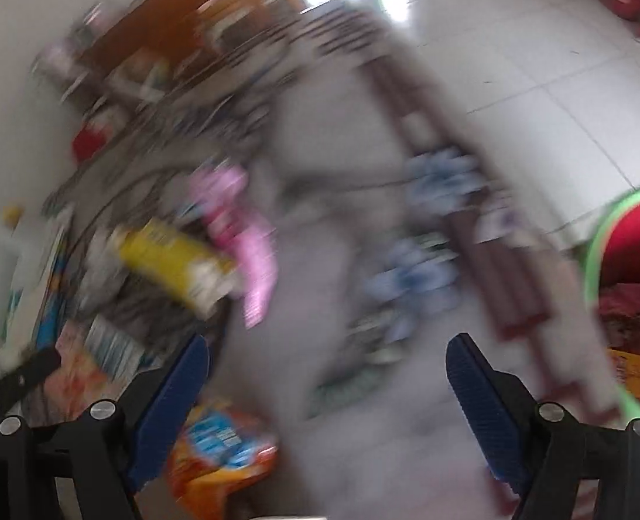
- Please tell me the depth of the table @ (326, 294) as seen from the camera. (Unit: centimeters) No need to be exact.
- The camera is separated from the table @ (326, 294) by 28 cm.
- the depth at the yellow packet @ (177, 263) (centimeters)? No need to be exact.
- The yellow packet @ (177, 263) has a depth from the camera of 29 cm.
- Report the point-to-point distance between the yellow packet @ (177, 263) and the surface at (149, 198). (Unit: centimeters) No need to be exact.
- The real-world distance between the yellow packet @ (177, 263) and the surface at (149, 198) is approximately 24 cm.
- At what distance from the camera does the surface at (149, 198) appear (centimeters)? No need to be exact.
- The image puts the surface at (149, 198) at a depth of 47 cm.
- I'm wondering how far the surface at (284, 498) is from the table @ (326, 294). (Unit: centimeters) No need to be exact.
- A string stretched from the table @ (326, 294) to the surface at (284, 498) would measure 16 cm.
- Quick one: the surface at (403, 195) or the surface at (324, 499), which is farther out from the camera?
- When the surface at (324, 499) and the surface at (403, 195) are compared by camera distance, the farther is the surface at (403, 195).
